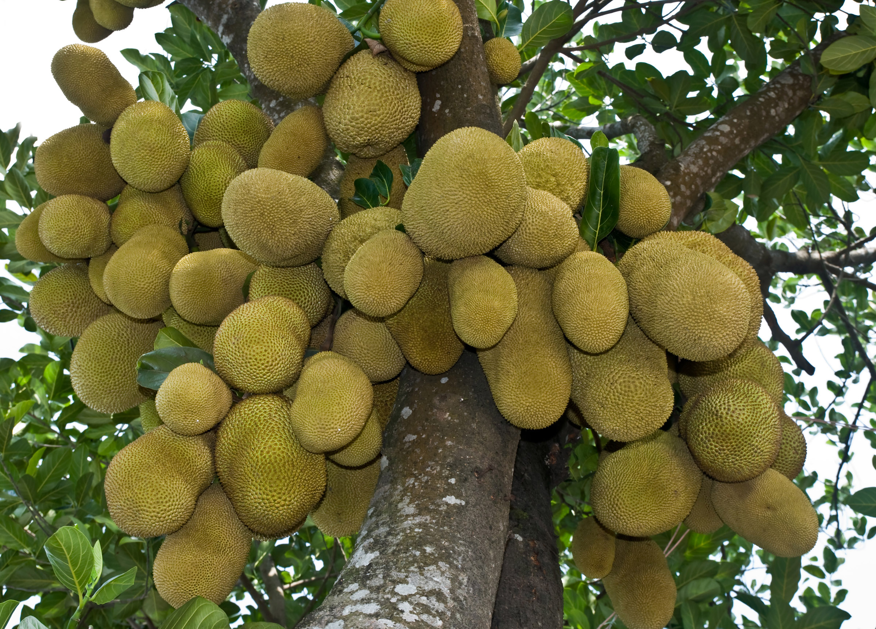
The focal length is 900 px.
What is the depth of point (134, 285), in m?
1.740
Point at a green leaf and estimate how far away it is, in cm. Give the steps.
Location: (601, 196)
Opposite edges: (594, 250), (608, 148)
Size in pixels = √((608 - 594)² + (250 - 148)²) = 103 px
Actual size ≈ 19.5 cm
Depth = focal length × actual size / size in pixels = 900 × 19.5 / 103 = 170.4 cm
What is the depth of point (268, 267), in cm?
174.1
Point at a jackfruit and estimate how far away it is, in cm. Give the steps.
Location: (530, 357)
Opposite edges: (528, 428), (530, 270)
Size in pixels = √((530 - 528)² + (428 - 270)²) = 158 px
Actual size ≈ 27.7 cm
Depth = focal length × actual size / size in pixels = 900 × 27.7 / 158 = 157.8 cm
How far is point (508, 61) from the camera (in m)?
1.929
